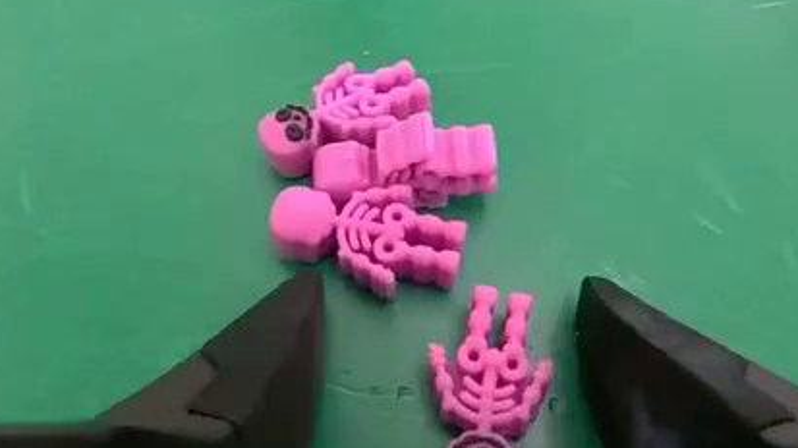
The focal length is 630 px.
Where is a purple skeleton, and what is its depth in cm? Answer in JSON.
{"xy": [489, 387], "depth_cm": 9.7}
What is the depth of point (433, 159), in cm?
10.6
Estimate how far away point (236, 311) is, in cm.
10.7
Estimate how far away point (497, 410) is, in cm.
9.6
